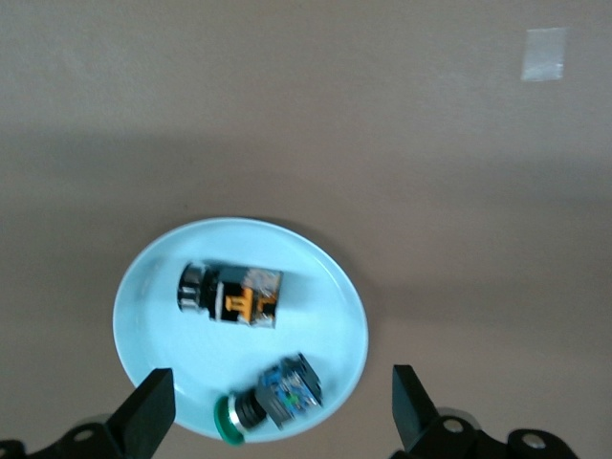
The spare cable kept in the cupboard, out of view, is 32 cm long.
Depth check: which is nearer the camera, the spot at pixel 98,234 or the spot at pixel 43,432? spot at pixel 98,234
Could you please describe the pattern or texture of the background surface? It is a plain brownish-grey surface with soft, shadowy bands across it.
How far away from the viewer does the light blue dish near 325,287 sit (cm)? 27.3
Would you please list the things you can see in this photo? Light blue plate, two switch-like parts, clear patch, black gripper fingers
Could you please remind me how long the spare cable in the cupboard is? 32 cm
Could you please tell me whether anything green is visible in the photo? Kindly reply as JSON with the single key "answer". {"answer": "yes"}
